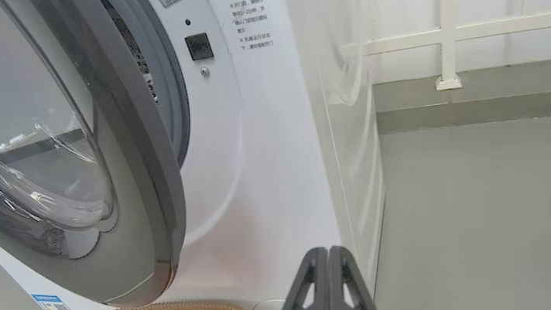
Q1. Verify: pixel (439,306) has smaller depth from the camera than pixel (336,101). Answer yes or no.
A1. no

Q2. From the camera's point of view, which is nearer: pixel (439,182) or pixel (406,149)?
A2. pixel (439,182)

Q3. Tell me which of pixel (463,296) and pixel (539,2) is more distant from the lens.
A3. pixel (539,2)

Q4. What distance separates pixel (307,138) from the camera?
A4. about 15.5 inches

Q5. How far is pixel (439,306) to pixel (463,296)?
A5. about 1.9 inches

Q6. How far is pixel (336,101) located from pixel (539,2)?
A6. about 41.3 inches

